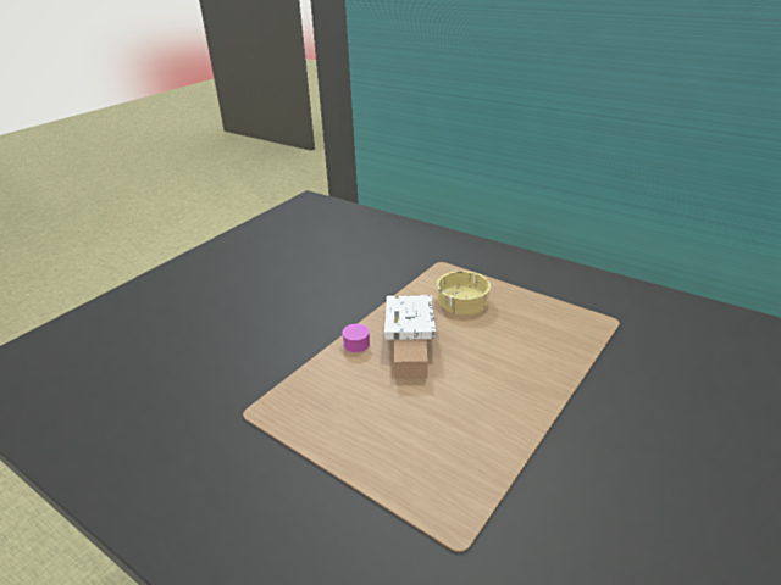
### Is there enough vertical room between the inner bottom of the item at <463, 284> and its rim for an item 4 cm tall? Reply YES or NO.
NO

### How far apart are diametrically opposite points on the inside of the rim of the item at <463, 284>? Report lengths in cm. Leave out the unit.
7

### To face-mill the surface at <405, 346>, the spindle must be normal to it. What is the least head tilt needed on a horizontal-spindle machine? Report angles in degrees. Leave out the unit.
90

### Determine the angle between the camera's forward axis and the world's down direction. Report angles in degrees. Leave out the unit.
57

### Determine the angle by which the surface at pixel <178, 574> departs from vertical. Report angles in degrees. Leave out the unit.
90

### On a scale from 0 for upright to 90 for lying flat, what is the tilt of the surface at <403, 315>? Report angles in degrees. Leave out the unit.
77

